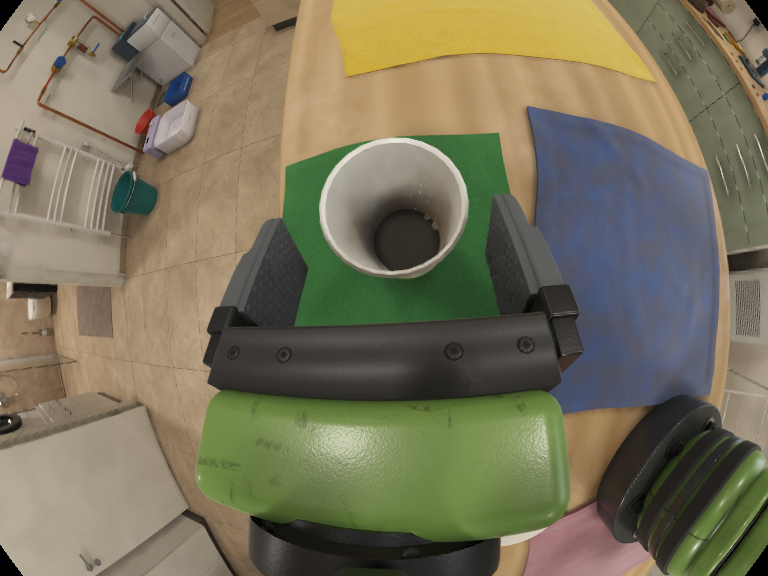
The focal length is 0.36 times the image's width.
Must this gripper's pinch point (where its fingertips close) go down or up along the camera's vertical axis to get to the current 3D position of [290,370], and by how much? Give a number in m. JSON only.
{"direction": "down", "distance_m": 0.046}

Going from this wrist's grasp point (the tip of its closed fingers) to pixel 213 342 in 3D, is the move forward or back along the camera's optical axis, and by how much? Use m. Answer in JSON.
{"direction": "back", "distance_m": 0.045}

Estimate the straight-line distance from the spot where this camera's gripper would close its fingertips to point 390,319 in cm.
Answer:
10.1

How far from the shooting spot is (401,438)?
2.03 inches

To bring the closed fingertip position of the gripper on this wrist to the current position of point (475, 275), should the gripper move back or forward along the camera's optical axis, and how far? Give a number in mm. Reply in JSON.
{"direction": "forward", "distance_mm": 78}

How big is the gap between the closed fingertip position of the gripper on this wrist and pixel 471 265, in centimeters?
10.3

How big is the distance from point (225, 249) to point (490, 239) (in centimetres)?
141.7

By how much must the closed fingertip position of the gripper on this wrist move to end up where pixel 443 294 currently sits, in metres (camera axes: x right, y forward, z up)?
(0.044, 0.082, -0.030)

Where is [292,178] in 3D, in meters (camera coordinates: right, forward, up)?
(-0.084, 0.234, 0.101)

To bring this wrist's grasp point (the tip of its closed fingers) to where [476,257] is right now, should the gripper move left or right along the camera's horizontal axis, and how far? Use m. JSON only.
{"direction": "right", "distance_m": 0.070}

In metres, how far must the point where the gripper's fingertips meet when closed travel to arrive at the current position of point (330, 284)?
0.109

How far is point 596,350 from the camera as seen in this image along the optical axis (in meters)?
0.185

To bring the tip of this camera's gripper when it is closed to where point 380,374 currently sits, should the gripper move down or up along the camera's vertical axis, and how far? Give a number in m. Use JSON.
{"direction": "down", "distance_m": 0.045}

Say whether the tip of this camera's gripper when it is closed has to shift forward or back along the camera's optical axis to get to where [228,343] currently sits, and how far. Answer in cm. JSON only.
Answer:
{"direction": "back", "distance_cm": 5.5}

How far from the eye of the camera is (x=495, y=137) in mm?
206

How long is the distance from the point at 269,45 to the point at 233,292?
218.4 centimetres

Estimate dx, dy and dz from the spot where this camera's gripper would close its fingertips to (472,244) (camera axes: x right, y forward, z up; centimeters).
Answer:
(6.7, 7.9, 0.9)

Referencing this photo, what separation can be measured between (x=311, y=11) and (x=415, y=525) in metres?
0.501

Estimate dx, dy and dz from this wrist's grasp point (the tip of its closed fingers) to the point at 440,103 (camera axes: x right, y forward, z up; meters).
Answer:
(0.051, 0.087, 0.146)

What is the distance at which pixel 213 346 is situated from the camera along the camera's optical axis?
8.3 cm
